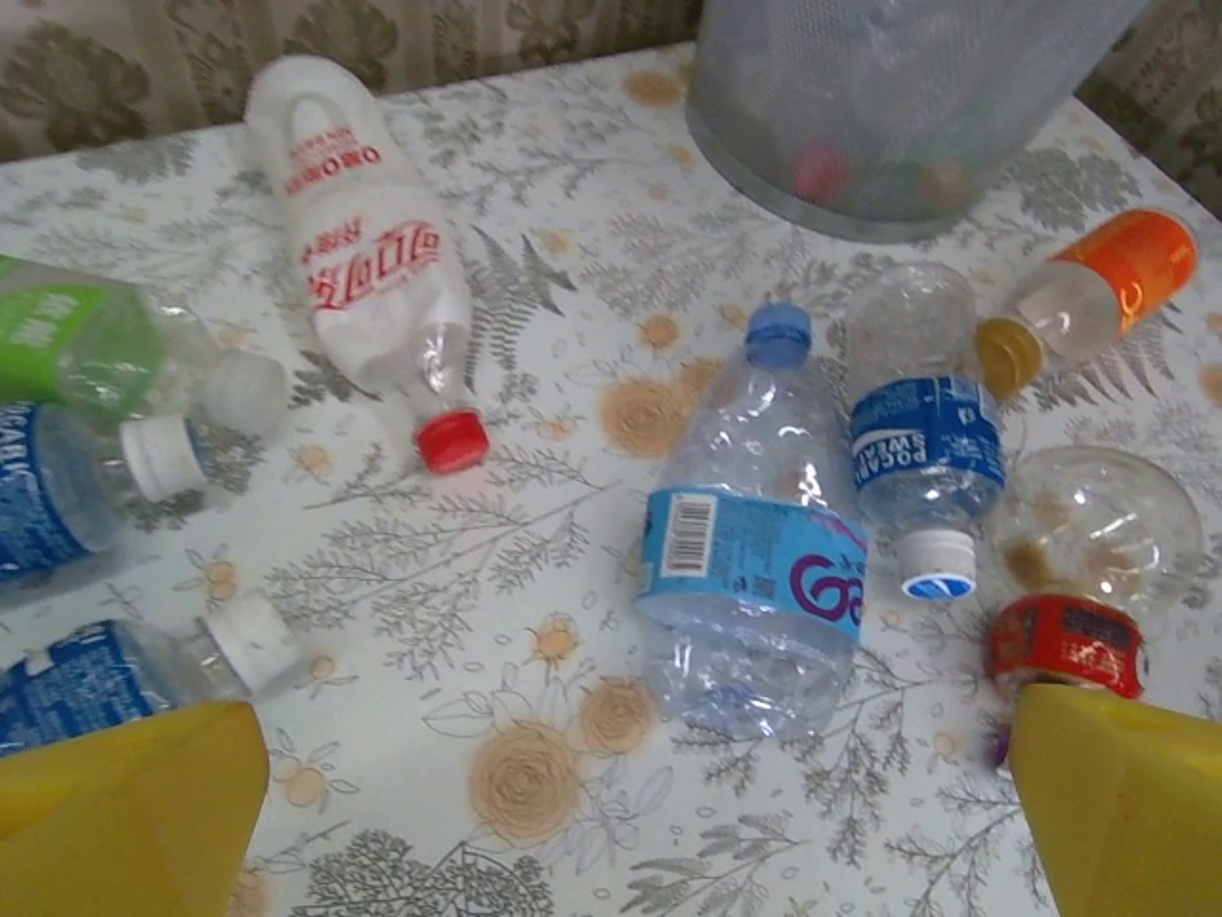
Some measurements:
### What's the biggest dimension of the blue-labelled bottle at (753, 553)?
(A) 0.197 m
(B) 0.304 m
A

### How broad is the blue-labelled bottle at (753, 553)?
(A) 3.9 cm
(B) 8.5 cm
B

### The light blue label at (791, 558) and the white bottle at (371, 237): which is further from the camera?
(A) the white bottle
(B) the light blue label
A

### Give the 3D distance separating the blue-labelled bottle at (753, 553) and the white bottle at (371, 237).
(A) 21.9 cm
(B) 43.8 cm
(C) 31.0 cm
A

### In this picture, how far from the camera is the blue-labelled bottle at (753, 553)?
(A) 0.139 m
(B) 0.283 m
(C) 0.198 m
B

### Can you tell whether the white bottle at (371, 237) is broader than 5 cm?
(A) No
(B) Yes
B

